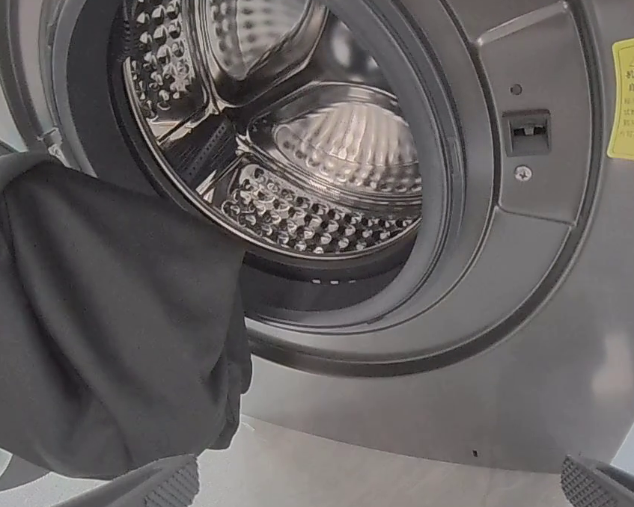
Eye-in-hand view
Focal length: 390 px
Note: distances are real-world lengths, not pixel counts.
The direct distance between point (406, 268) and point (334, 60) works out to 33.4 centimeters.
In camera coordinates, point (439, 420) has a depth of 37.9 centimeters.
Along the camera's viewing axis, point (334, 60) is 46.5 centimeters out.
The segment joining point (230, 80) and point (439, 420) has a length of 54.2 centimeters.
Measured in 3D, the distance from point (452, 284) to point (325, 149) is 36.4 centimeters.
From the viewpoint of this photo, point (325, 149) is 55.8 centimeters away.
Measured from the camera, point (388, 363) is 34.6 centimeters away.
